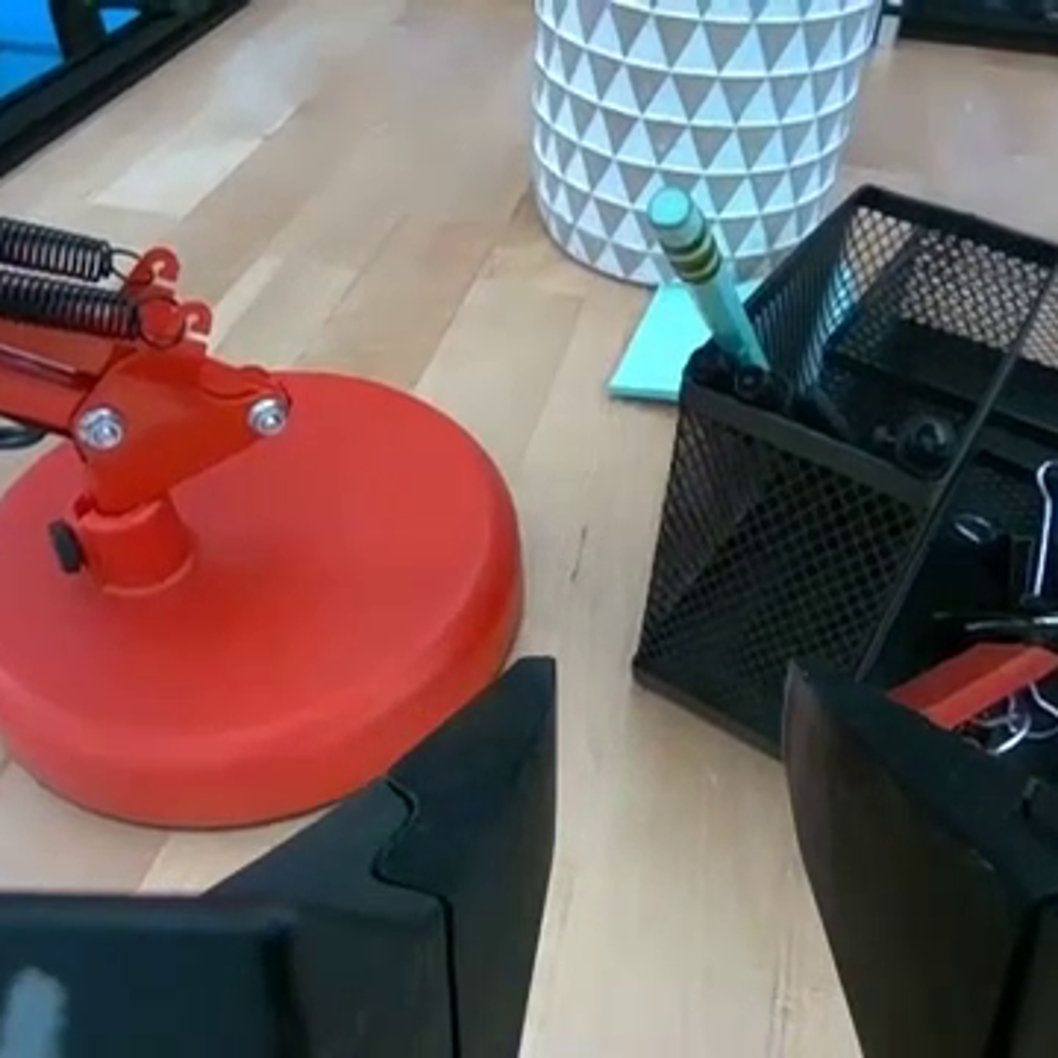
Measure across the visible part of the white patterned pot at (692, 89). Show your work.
Real size ≈ 12.4 cm
Edge pixels: (533, 141), (844, 141)
Apparent size = 844 − 533 = 311 px
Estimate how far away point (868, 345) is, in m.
0.28
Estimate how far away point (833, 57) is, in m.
0.34
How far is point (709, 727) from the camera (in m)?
0.24
